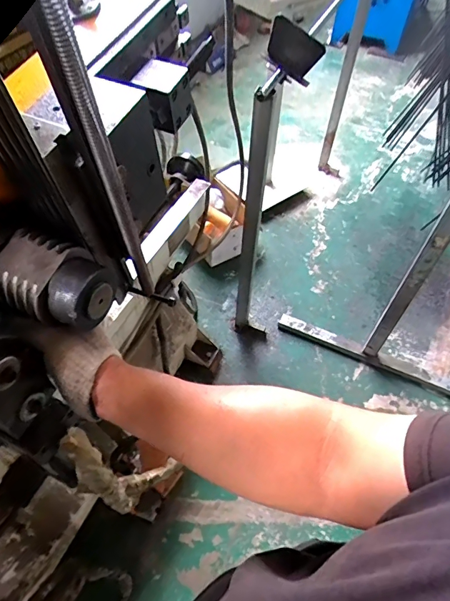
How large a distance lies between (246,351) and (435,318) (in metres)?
0.894

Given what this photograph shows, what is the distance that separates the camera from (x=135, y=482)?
937 millimetres

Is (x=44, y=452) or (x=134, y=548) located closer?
(x=44, y=452)

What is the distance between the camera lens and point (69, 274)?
1.337ft

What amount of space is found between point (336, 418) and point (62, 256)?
30.2 cm

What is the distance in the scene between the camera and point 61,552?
1.208m

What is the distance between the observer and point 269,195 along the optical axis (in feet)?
7.647

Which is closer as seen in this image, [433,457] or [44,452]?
[433,457]

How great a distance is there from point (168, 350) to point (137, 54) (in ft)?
3.649

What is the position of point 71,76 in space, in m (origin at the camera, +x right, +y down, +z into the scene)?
(-0.106, -0.154, 0.289)

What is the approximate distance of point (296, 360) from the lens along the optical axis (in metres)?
1.755

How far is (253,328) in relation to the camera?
184.5 centimetres

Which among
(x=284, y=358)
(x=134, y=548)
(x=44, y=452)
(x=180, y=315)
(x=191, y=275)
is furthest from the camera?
(x=191, y=275)

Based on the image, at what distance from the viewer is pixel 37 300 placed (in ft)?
1.318

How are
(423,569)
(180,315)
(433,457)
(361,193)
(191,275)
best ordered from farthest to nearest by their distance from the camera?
(361,193)
(191,275)
(180,315)
(433,457)
(423,569)

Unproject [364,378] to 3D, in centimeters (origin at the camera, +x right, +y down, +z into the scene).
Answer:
(56.8, 31.8, 170.3)

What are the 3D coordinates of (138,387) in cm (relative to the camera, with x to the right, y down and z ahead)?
(-8.8, 8.8, 42.5)

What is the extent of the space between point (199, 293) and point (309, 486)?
162.8 centimetres

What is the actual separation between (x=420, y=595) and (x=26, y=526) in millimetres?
1172

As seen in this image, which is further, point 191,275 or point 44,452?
point 191,275

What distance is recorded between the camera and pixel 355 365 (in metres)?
1.734

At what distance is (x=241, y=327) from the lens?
184.7 centimetres

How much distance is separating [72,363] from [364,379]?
1.497 metres
